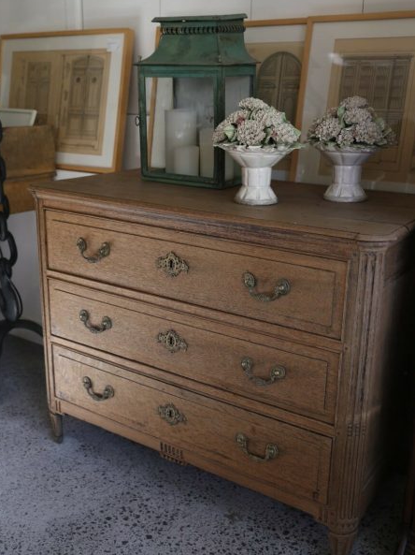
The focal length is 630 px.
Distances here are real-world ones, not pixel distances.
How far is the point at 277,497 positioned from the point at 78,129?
5.38ft

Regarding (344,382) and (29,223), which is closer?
(344,382)

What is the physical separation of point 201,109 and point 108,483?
1.23 metres

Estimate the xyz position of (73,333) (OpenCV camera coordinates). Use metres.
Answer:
(-0.44, 0.18, 2.07)

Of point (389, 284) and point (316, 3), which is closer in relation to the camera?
point (389, 284)

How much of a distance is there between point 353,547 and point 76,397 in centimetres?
99

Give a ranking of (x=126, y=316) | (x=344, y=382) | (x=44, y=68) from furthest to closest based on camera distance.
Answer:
(x=44, y=68)
(x=126, y=316)
(x=344, y=382)

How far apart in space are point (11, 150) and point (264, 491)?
5.39 feet

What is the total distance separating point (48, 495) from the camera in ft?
6.58

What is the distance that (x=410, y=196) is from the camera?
5.97ft

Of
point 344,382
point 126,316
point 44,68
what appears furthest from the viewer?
point 44,68

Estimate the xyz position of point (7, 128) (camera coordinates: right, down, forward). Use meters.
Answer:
(-0.79, -0.59, 2.50)

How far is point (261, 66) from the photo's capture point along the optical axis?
2.08 m

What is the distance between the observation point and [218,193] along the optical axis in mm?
1850

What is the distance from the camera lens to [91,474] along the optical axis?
211cm

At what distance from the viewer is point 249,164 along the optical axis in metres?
1.65

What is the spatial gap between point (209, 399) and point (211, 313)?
0.86 feet

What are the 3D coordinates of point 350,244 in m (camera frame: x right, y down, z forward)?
(0.32, -0.07, 1.40)

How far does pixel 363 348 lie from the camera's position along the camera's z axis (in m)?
1.48

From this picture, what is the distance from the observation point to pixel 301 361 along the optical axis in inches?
61.7

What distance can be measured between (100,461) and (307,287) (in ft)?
3.61

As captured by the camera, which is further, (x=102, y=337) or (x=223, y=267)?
(x=102, y=337)

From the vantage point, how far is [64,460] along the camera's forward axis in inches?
86.2
